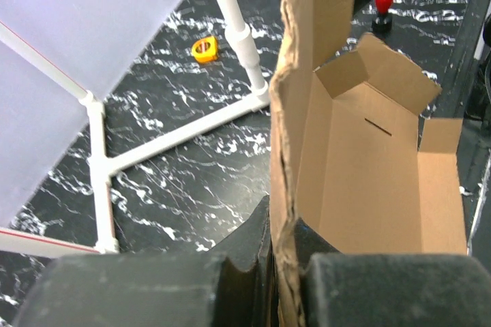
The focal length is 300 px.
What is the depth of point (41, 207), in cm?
61.2
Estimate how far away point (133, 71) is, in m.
0.733
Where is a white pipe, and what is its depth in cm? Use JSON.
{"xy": [16, 43], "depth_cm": 52.0}
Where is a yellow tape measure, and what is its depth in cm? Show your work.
Position in the image: (205, 51)
Edges: (192, 54), (217, 47)
Apparent size = √((217 - 192)² + (54 - 47)²) = 26 px
Actual size ≈ 5.9 cm
Distance = focal length × actual size / apparent size = 300 × 5.9 / 26 = 68.1 cm
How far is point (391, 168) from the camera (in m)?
0.432
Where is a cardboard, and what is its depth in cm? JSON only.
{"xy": [370, 189], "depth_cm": 39.7}
